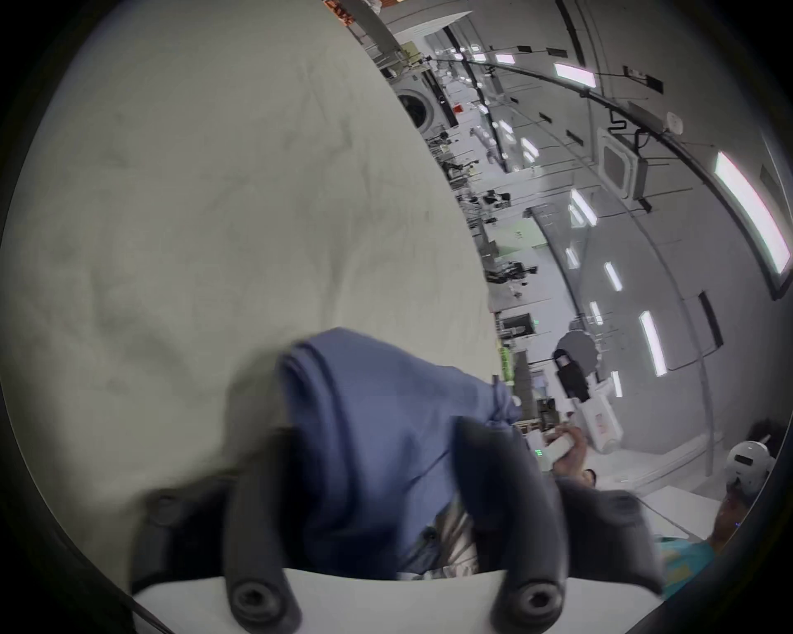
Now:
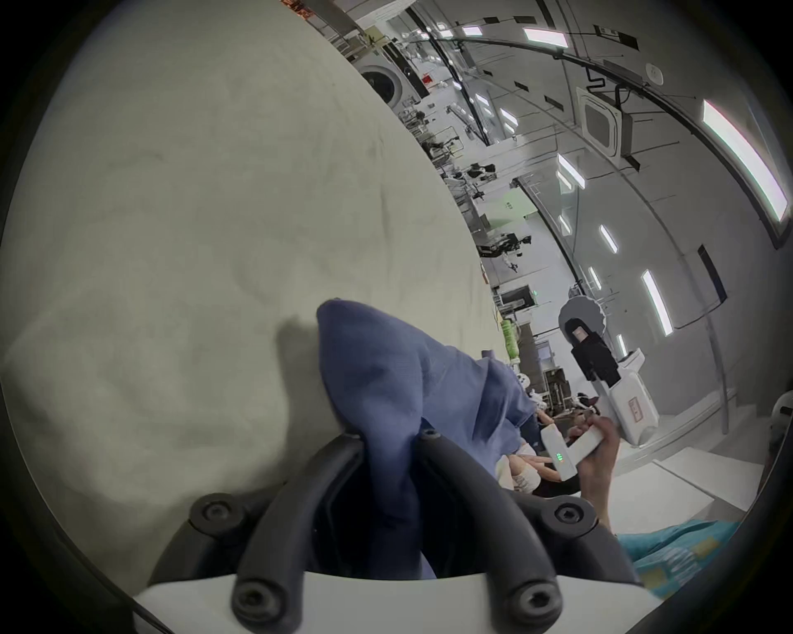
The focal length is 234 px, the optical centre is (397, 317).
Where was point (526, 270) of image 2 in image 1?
[529, 299]
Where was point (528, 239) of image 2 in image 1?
[534, 269]
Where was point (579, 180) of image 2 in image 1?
[590, 216]
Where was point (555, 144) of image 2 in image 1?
[571, 178]
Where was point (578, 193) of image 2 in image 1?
[589, 229]
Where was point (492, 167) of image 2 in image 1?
[507, 196]
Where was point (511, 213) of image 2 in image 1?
[520, 242]
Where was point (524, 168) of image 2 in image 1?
[539, 199]
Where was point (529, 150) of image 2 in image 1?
[545, 182]
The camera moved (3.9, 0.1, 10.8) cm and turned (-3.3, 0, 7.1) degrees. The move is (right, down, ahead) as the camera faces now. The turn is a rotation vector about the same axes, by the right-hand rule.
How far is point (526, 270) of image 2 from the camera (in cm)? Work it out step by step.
Match in image 1: (529, 299)
Lens distortion: too large to triangulate
Estimated depth ≈ 462.5 cm
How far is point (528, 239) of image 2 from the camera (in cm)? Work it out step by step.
Match in image 1: (534, 269)
Lens distortion: too large to triangulate
Estimated depth ≈ 406.4 cm
